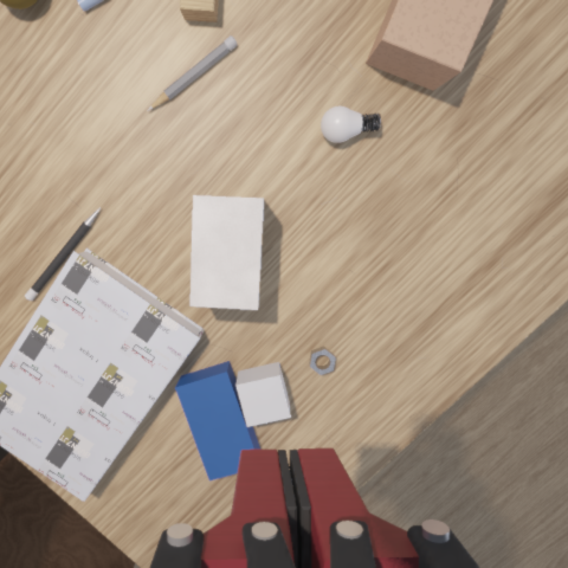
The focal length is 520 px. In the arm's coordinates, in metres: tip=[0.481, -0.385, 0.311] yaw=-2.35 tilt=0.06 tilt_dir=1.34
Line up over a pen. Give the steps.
Pen: at (60, 257)
Going straight down, the gripper lands at: (273, 292)
Gap right in the picture ≈ -0.174 m
Gap up in the picture ≈ 0.034 m
Picture right, in the arm's axes = (cos(yaw), sin(yaw)) = (cos(-2.35), sin(-2.35)) = (-0.703, -0.711)
Picture up, in the arm's axes = (-sin(yaw), cos(yaw)) = (0.711, -0.703)
Move = gap right × picture right + gap up × picture up = -0.174 × (-0.703, -0.711) + 0.034 × (0.711, -0.703) = (0.146, 0.100) m
Target = tip + move = (0.481, -0.385) + (0.146, 0.100) = (0.627, -0.285) m
Distance to move = √(0.146² + 0.100²) = 0.177 m
Lined up to begin with (within 0.02 m)? 0.177 ≥ 0.02, so no
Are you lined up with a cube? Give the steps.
Cube: at (263, 394)
Going straight down, the gripper lands at: (273, 292)
Gap right in the picture ≈ -0.010 m
Gap up in the picture ≈ -0.074 m
Picture right, in the arm's axes = (cos(yaw), sin(yaw)) = (cos(-2.35), sin(-2.35)) = (-0.703, -0.711)
Picture up, in the arm's axes = (-sin(yaw), cos(yaw)) = (0.711, -0.703)
Move = gap right × picture right + gap up × picture up = -0.010 × (-0.703, -0.711) + (-0.074) × (0.711, -0.703) = (-0.046, 0.059) m
Target = tip + move = (0.481, -0.385) + (-0.046, 0.059) = (0.435, -0.326) m
Distance to move = √((-0.046)² + 0.059²) = 0.075 m
Lined up (within 0.02 m)? 0.075 ≥ 0.02, so no
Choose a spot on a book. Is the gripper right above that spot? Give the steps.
Book: at (84, 373)
Going straight down, the gripper lands at: (273, 292)
Gap right in the picture ≈ -0.153 m
Gap up in the picture ≈ -0.057 m
Picture right, in the arm's axes = (cos(yaw), sin(yaw)) = (cos(-2.35), sin(-2.35)) = (-0.703, -0.711)
Picture up, in the arm's axes = (-sin(yaw), cos(yaw)) = (0.711, -0.703)
Move = gap right × picture right + gap up × picture up = -0.153 × (-0.703, -0.711) + (-0.057) × (0.711, -0.703) = (0.067, 0.149) m
Target = tip + move = (0.481, -0.385) + (0.067, 0.149) = (0.548, -0.236) m
Distance to move = √(0.067² + 0.149²) = 0.163 m
Lined up (within 0.02 m)? 0.163 ≥ 0.02, so no
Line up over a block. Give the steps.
Block: at (226, 252)
Going straight down, the gripper lands at: (273, 292)
Gap right in the picture ≈ -0.032 m
Gap up in the picture ≈ 0.040 m
Picture right, in the arm's axes = (cos(yaw), sin(yaw)) = (cos(-2.35), sin(-2.35)) = (-0.703, -0.711)
Picture up, in the arm's axes = (-sin(yaw), cos(yaw)) = (0.711, -0.703)
Move = gap right × picture right + gap up × picture up = -0.032 × (-0.703, -0.711) + 0.040 × (0.711, -0.703) = (0.051, -0.005) m
Target = tip + move = (0.481, -0.385) + (0.051, -0.005) = (0.532, -0.390) m
Distance to move = √(0.051² + (-0.005)²) = 0.051 m
Lined up to begin with (within 0.02 m)? 0.051 ≥ 0.02, so no
